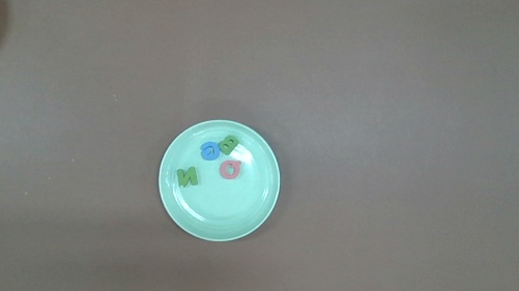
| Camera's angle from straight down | 3 deg |
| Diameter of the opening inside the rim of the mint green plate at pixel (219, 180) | 18.4 cm |
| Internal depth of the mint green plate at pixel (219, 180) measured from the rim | 1.7 cm |
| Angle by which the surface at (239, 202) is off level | 2 deg |
